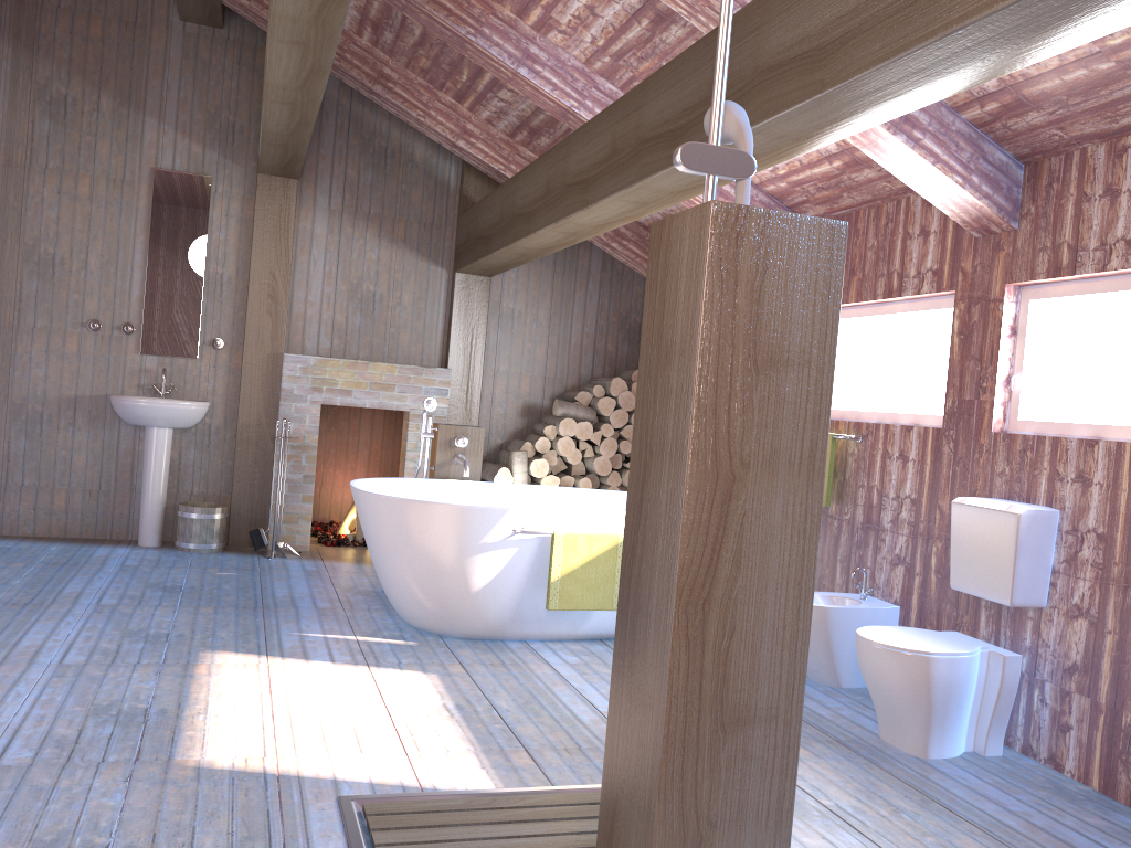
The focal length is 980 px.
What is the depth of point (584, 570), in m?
4.434
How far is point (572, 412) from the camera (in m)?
6.829
